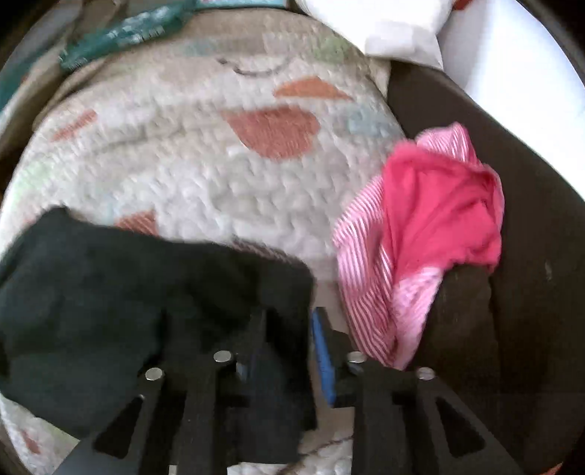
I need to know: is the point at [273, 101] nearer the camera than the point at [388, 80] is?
Yes
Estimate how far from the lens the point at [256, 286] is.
I'd estimate 5.8 inches.
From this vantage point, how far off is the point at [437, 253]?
5.5 inches.
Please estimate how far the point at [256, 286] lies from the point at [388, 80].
That's roughly 16.4 inches.
